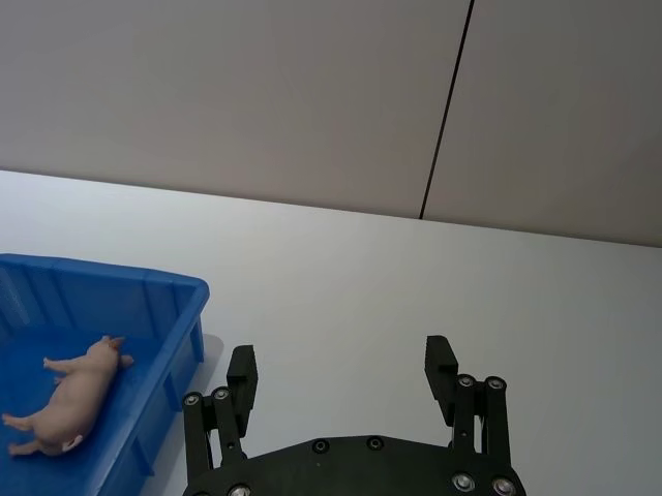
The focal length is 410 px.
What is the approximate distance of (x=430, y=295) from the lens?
43.0cm

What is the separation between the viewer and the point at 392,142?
505mm

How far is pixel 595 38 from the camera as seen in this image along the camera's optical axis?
41.9cm

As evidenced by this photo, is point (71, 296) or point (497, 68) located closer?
point (71, 296)

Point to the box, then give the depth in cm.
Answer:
(171, 310), 32.6 cm

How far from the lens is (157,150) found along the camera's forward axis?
0.55 m

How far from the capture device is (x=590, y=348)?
1.254 ft

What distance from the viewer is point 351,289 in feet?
1.40

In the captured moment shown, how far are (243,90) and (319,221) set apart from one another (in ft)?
0.61

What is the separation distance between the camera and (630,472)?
0.29 meters

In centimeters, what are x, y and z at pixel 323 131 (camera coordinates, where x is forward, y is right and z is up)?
(50.7, -0.7, 14.6)

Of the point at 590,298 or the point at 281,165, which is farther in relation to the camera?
the point at 281,165

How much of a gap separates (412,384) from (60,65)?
1.784 ft

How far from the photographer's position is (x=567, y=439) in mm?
305

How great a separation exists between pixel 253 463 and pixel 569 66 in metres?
0.50

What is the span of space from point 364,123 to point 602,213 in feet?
1.09

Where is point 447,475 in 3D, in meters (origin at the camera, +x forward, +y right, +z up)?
(0.106, 0.031, -0.059)

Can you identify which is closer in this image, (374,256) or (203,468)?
(203,468)
